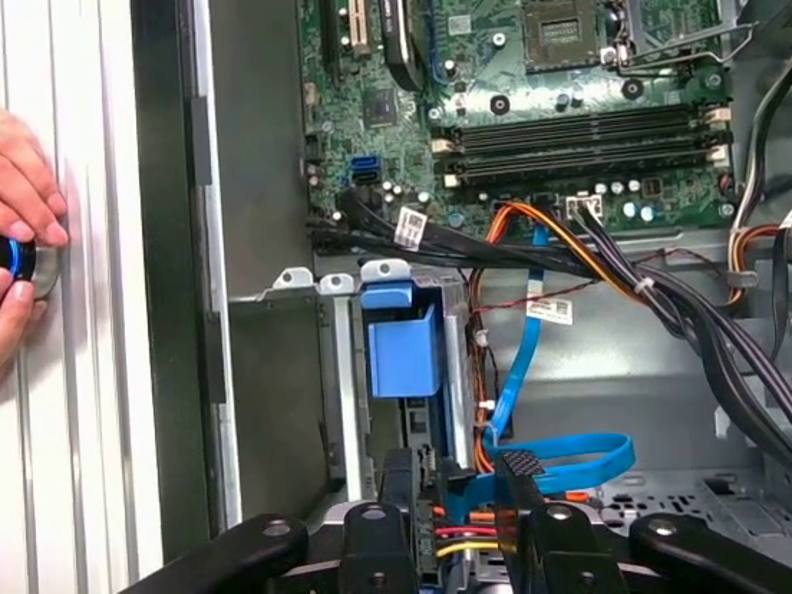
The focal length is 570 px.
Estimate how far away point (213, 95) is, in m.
0.20
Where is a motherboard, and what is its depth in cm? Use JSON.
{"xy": [501, 52], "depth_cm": 33.5}
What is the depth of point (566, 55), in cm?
32.8
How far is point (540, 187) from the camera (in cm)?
32.5
